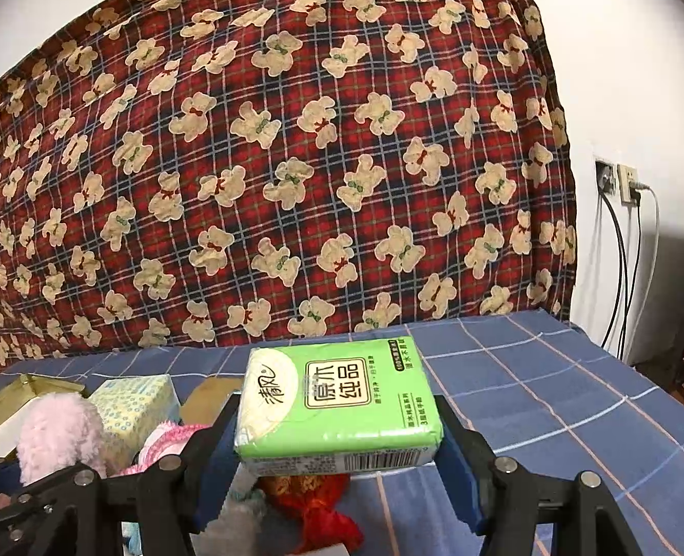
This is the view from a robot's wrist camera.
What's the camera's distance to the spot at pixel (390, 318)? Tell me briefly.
I'd say 49.5 cm.
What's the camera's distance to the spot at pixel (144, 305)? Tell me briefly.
I'd say 44.3 cm.
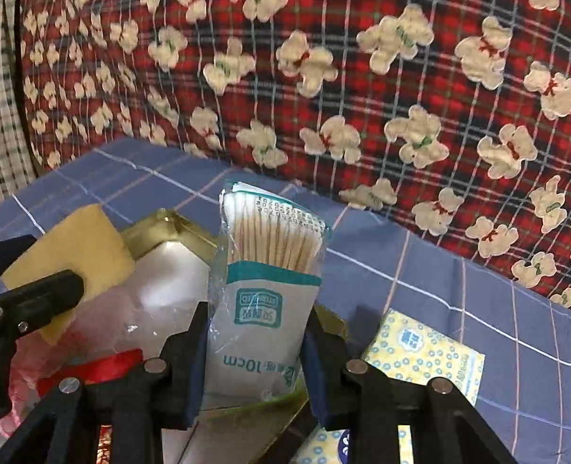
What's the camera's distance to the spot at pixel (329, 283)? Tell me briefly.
I'd say 28.0 cm.
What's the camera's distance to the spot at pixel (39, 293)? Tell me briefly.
I'd say 8.3 cm.
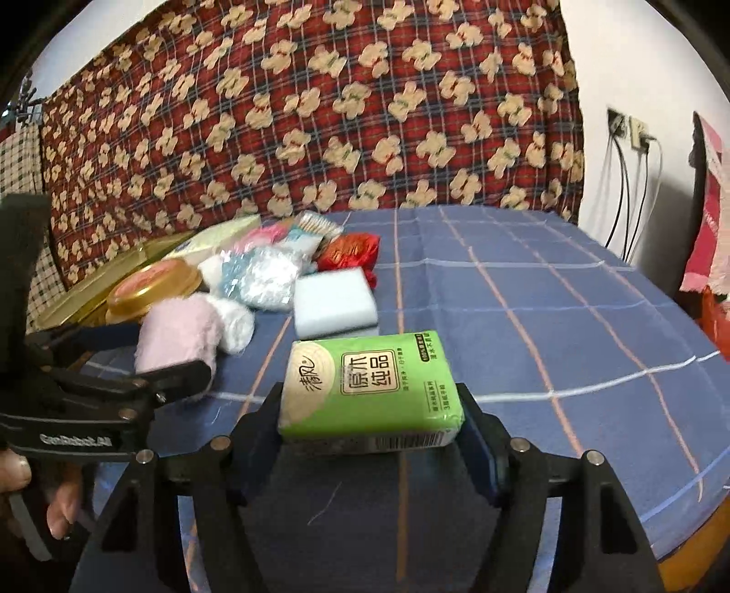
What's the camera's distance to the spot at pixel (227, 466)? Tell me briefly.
I'd say 6.6 cm.
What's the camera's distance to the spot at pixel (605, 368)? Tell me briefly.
I'd say 13.6 cm.
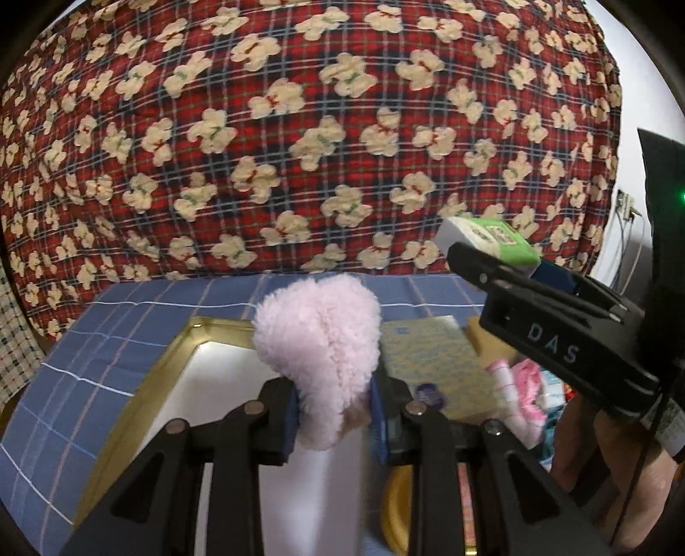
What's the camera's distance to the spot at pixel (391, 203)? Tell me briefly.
I'd say 39.5 cm.
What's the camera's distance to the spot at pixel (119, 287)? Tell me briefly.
I'd say 41.6 cm.
